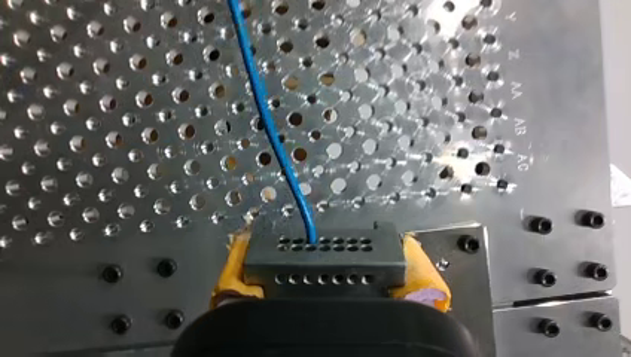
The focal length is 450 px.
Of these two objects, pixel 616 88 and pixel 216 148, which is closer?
pixel 216 148

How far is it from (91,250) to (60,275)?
0.023 m

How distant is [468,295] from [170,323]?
0.554 ft

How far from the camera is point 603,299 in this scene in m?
0.257

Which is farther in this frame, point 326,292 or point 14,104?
point 14,104

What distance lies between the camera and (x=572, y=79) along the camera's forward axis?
24.6 centimetres

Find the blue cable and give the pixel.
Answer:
(271, 134)

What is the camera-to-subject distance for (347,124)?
248 mm

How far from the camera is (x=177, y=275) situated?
0.837 feet

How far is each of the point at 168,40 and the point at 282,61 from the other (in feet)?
0.203

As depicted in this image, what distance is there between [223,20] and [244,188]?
0.091 meters

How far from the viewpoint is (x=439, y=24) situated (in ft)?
0.798

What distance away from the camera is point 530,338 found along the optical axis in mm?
259

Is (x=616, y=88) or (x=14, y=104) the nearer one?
(x=14, y=104)

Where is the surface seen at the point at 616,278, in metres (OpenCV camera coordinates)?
(0.171, 0.050, 0.256)

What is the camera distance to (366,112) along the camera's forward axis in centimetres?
24.7

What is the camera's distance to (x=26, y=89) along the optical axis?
0.803ft

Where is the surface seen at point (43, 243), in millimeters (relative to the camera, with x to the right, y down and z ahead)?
(-154, 29, 253)

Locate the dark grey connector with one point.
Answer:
[325,258]
